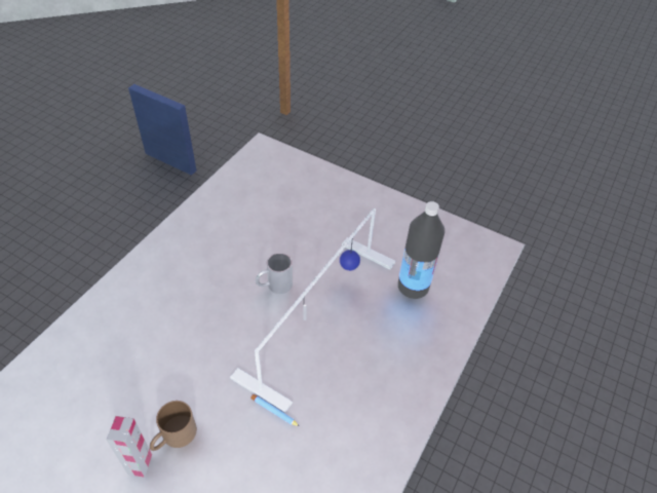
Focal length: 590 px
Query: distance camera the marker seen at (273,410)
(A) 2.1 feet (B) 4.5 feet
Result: B
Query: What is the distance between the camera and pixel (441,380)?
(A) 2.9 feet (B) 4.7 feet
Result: B
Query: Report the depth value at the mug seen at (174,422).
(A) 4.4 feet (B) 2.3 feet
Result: A
